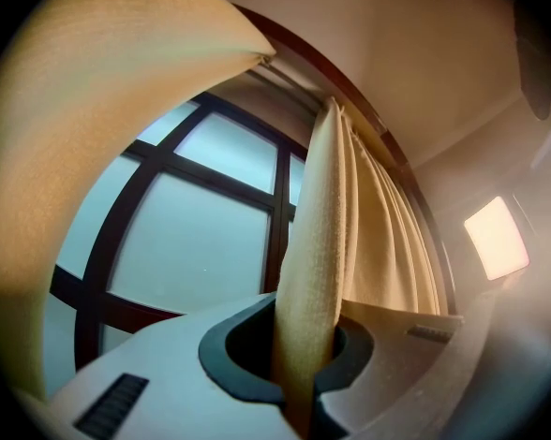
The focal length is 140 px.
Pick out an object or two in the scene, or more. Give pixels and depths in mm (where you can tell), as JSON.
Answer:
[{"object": "bright rectangle", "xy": [496, 238]}, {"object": "rail", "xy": [355, 99], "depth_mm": 487}, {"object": "beige curtain", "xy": [315, 255]}, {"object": "window", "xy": [186, 255]}]

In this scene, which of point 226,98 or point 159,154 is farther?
point 226,98

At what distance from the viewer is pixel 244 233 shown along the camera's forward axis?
0.26 metres

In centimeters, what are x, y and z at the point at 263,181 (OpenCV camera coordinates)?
(-3.0, -9.7, 34.7)

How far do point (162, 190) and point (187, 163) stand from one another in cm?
8.0

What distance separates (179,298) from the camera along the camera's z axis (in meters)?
0.17

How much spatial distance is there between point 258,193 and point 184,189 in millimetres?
154

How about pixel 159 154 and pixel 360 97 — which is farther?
pixel 360 97

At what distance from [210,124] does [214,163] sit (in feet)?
0.49

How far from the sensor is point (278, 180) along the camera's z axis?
375mm

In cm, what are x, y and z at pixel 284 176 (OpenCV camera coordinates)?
(2.5, -12.4, 39.3)

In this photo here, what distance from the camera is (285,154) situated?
437 mm

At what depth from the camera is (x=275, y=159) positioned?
410 millimetres

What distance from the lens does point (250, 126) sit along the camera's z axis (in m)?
0.40

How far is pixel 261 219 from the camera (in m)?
0.30

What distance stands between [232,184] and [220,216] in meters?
0.08

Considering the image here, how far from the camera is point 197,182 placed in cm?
25.1
